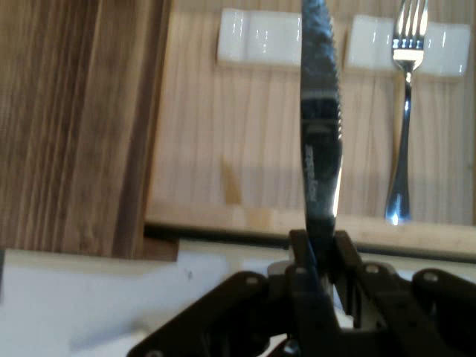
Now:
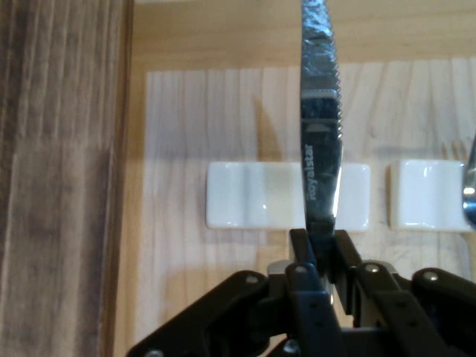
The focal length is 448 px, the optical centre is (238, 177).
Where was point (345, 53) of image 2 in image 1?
out of view
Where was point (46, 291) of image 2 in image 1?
[124, 38]
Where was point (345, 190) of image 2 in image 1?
hidden
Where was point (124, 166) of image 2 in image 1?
out of view
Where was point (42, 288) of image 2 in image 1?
[121, 36]
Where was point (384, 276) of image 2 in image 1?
on the gripper
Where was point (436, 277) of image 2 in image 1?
on the gripper
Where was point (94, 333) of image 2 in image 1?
[153, 63]
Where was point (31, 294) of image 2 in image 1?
[114, 39]
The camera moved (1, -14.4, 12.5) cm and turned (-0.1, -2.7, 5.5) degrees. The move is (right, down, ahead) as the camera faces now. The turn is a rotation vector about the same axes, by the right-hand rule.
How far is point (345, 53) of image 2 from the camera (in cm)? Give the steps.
Match in image 1: out of view, so can't triangulate
Depth ≈ 30.8 cm
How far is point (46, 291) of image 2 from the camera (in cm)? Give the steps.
Match in image 1: (124, 38)
Lens distortion: small
With the camera's turn undone = (124, 38) rotated by (0.1, 2.7, -5.5) degrees = (134, 49)
Parallax in y = 49 − 291 = -242 px
Pixels from centre = 49 − 177 = -128 px
Depth = (focal length × move down − pixels from centre × move ahead) ÷ parallax = (448 × (-14.4) − (-128) × 12.5) ÷ (-242) = (-6451.2 − (-1600)) ÷ (-242) = -4851.2 ÷ (-242) = 20.0 cm
